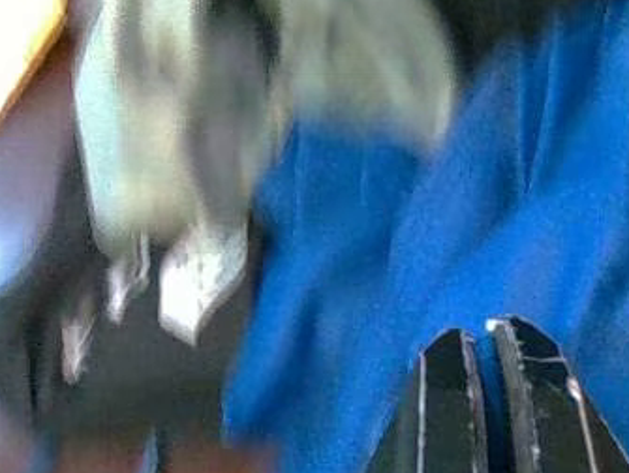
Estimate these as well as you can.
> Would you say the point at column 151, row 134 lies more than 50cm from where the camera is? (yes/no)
no
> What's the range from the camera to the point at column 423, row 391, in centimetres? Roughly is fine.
approximately 8cm
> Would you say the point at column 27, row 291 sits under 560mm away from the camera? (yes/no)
yes
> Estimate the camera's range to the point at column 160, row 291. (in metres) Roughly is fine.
approximately 0.36m
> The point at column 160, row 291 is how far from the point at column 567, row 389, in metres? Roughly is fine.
approximately 0.29m
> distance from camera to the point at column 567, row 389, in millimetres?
approximately 83mm
